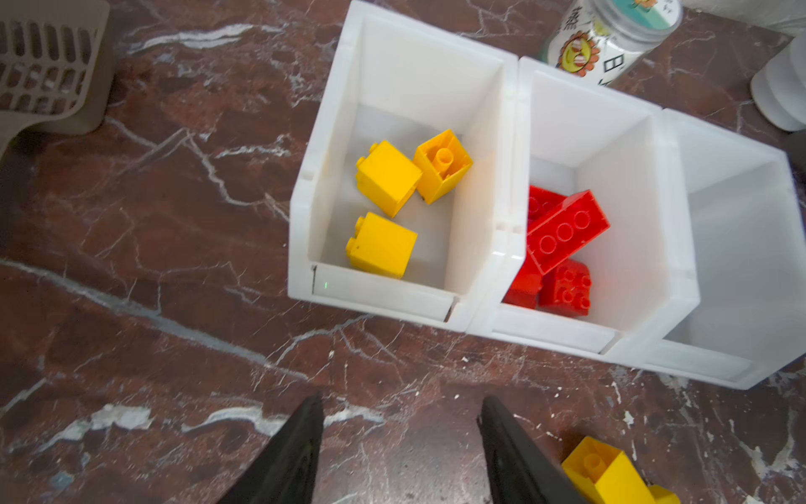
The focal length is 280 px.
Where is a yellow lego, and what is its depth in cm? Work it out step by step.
Location: (382, 245)
Endpoints: (355, 236), (409, 260)
Size in the image = √((409 − 355)² + (260 − 236)²) = 59 px
True size ≈ 4.0 cm
Distance = focal length × true size / size in the image = 280 × 4.0 / 59 = 19.0 cm
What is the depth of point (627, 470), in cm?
19.2
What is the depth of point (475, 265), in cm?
17.6
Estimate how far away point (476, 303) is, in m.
0.18
